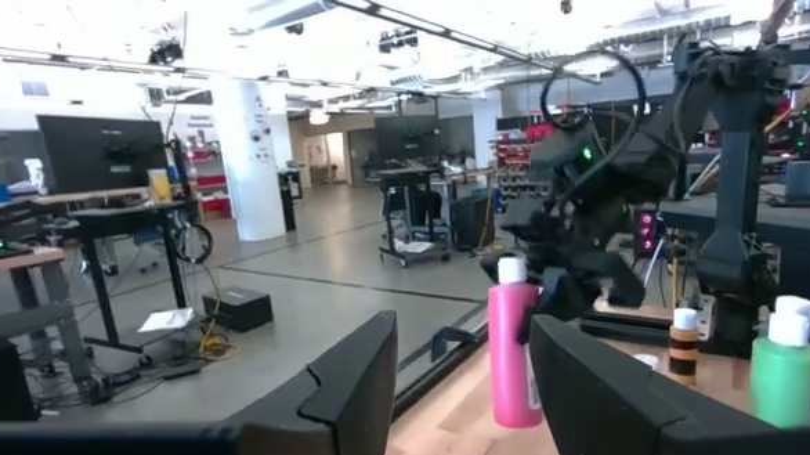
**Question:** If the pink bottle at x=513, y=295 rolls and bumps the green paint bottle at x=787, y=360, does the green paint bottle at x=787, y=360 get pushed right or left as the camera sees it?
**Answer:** right

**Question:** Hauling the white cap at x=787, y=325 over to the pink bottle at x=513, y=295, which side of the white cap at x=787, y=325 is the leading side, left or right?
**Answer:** left

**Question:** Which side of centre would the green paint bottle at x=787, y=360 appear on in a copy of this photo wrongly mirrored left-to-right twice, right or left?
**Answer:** right

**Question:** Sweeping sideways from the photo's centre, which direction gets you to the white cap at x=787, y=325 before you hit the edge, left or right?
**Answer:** right

